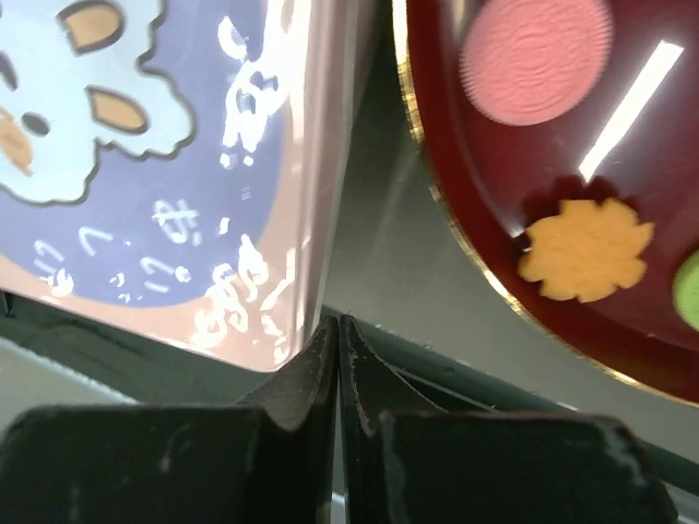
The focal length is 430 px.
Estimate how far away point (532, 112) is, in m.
0.14
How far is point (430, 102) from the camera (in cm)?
14.4
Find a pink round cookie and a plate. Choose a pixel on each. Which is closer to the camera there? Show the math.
Pink round cookie: at (535, 57), depth ≈ 13.6 cm
Plate: at (470, 164), depth ≈ 16.1 cm
Compare the depths: 13.6 < 16.1
Closer to the camera: pink round cookie
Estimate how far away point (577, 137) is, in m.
0.15
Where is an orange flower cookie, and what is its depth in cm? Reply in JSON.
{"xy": [584, 249], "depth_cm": 15.6}
